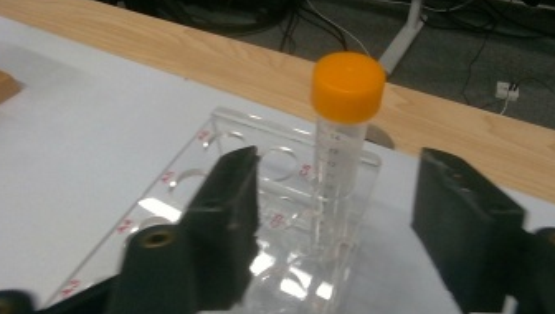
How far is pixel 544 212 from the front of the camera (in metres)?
0.201

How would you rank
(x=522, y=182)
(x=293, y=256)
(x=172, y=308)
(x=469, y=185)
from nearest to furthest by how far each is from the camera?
(x=172, y=308) → (x=469, y=185) → (x=293, y=256) → (x=522, y=182)

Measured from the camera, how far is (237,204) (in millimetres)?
74

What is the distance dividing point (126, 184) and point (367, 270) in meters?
0.156

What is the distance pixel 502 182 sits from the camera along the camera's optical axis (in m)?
0.241

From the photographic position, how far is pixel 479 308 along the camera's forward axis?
0.070 meters

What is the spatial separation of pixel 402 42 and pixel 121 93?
1.338m

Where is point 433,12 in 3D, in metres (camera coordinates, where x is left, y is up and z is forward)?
(-0.718, 0.665, 1.597)

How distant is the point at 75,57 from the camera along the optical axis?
33.6 cm

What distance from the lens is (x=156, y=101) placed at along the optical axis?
0.941ft

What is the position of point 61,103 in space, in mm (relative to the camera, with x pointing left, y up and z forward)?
(168, 42, 292)

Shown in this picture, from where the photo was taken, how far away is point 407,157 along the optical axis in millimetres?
235

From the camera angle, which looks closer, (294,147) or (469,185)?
(469,185)

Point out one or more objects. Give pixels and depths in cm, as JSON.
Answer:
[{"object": "orange-capped tube", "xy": [347, 136], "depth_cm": 10.7}]

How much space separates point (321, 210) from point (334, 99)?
4.6 cm

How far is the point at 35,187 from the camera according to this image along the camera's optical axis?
0.236m

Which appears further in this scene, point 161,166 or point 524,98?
point 524,98

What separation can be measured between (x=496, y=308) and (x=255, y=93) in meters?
0.274
